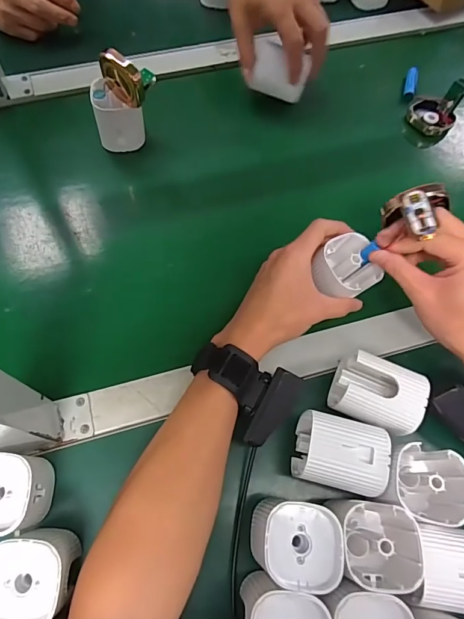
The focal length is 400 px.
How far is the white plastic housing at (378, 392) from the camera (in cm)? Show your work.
Edges: (334, 374), (425, 412)
True span ≈ 8.8 cm
Apparent span = √((425 − 334)² + (412 − 374)²) = 99 px
Depth = focal length × true span / apparent span = 400 × 8.8 / 99 = 35.6 cm
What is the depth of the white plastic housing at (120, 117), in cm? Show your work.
Edges: (101, 77), (120, 153)
True span ≈ 9.3 cm
Apparent span = √((120 − 101)² + (153 − 77)²) = 78 px
Depth = focal length × true span / apparent span = 400 × 9.3 / 78 = 47.7 cm
